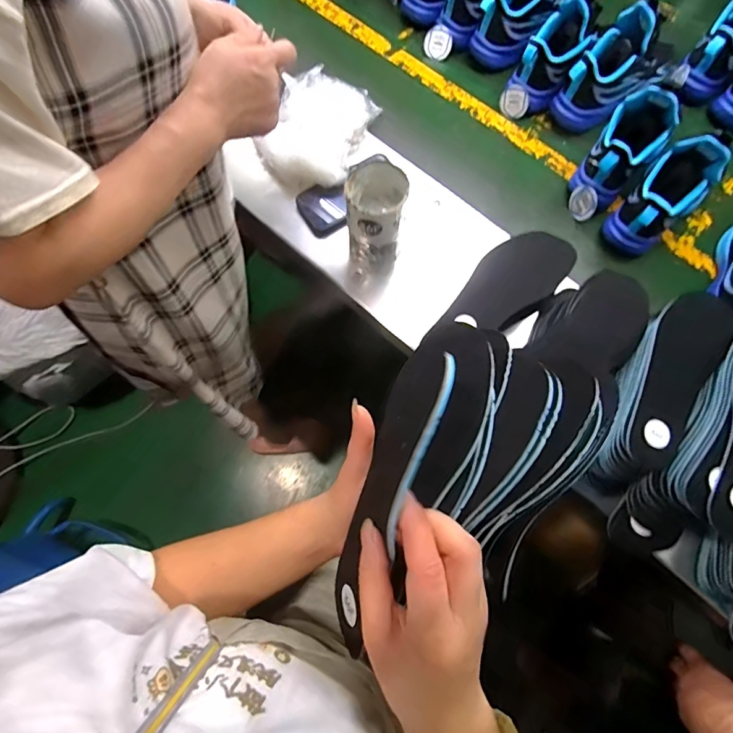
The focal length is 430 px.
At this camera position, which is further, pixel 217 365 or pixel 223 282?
pixel 217 365

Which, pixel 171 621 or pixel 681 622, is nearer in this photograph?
pixel 171 621

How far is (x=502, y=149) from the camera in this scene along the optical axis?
2.411 feet

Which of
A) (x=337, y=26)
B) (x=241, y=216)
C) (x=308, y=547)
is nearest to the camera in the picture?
(x=308, y=547)

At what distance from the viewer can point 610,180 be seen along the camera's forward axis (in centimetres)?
63.2

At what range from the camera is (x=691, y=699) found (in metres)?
0.54

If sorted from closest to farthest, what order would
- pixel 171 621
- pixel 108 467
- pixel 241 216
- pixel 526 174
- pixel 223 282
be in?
pixel 171 621 → pixel 223 282 → pixel 526 174 → pixel 241 216 → pixel 108 467

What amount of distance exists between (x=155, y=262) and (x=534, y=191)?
23.62 inches

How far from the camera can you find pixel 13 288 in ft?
1.07

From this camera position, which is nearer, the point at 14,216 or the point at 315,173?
the point at 14,216

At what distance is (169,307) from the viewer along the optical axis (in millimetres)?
512

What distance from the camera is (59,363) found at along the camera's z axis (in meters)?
1.02

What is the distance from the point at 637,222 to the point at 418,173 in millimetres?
323

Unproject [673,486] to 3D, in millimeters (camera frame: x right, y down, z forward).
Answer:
(329, 128, 463)

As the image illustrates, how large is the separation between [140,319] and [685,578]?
72.0 cm

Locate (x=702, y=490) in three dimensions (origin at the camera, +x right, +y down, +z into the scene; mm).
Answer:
(346, 127, 445)

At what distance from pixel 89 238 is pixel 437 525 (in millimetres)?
335

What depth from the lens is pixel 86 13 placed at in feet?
0.92

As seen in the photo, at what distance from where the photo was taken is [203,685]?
0.22 metres

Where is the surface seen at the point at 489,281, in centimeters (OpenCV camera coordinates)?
(15.7, -10.8, 55.2)

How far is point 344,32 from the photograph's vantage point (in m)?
0.81

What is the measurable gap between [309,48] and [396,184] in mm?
486

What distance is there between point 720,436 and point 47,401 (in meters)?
1.53
